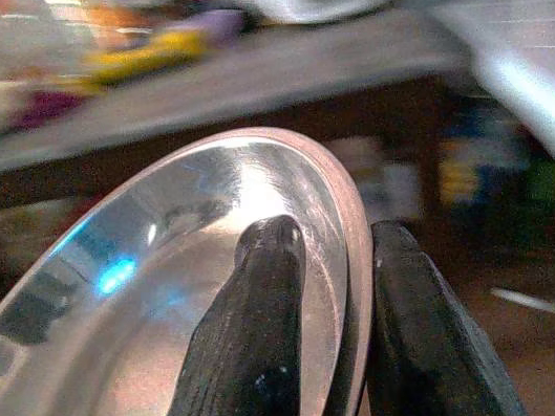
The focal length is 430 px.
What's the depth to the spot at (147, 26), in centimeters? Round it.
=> 102 centimeters
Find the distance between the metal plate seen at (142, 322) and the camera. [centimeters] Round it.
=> 19 centimeters
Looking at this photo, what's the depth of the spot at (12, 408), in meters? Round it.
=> 0.17 meters
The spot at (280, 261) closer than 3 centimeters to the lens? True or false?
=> false
